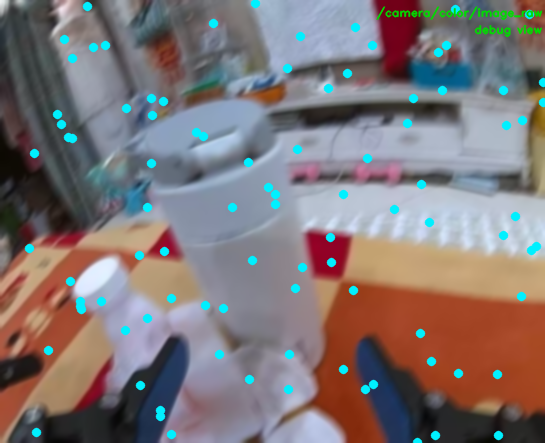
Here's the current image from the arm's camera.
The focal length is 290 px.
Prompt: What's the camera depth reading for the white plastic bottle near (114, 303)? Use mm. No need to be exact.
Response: 153

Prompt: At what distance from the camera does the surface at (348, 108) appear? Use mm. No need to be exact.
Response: 1532

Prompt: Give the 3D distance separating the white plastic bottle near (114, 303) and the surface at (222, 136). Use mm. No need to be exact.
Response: 123

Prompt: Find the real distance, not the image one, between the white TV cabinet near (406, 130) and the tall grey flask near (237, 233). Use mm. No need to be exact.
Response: 1441

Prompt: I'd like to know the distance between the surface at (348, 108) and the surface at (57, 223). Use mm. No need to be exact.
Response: 2607

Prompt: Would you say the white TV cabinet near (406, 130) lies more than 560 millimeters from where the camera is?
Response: Yes

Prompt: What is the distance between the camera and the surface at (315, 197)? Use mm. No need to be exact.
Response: 1466

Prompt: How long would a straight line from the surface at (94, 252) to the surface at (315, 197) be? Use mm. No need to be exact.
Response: 1168

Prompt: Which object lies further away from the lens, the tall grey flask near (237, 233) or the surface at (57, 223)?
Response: surface at (57, 223)

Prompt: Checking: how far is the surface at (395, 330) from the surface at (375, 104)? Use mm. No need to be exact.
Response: 1545

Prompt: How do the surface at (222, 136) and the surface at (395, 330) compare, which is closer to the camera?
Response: surface at (222, 136)

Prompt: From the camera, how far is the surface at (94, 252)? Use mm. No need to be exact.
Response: 435

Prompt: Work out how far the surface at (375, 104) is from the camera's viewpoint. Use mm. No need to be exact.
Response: 1453

